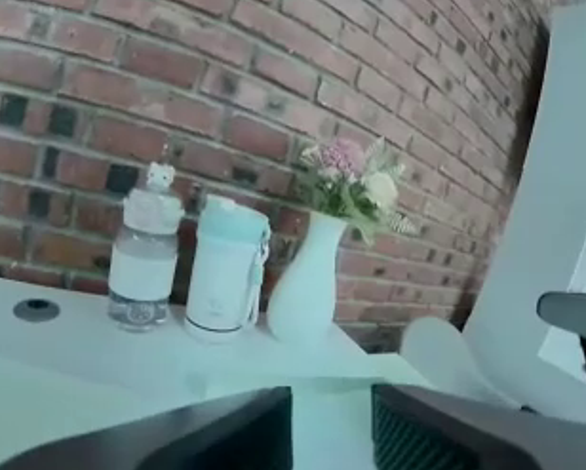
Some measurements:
Please compute the straight-line distance between the surface at column 373, row 59 and the surface at column 274, row 101. In centimeters, please. Say it as you would aloud. -> Twenty-two centimetres.
distance camera the surface at column 236, row 39
In centimeters, please. Say it as you would aloud. -> Thirty-eight centimetres.
what's the real distance the surface at column 448, row 128 to the surface at column 265, row 219
In centimeters, please. Say it as you would aloud. -> Fifty-three centimetres.
